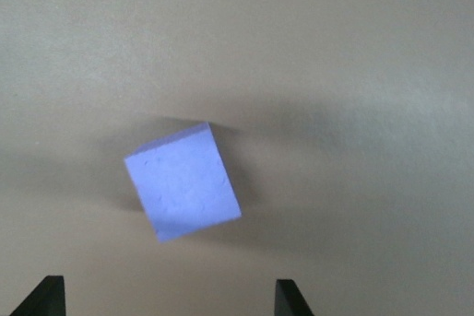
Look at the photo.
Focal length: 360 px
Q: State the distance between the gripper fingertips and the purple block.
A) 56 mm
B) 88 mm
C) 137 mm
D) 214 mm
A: B
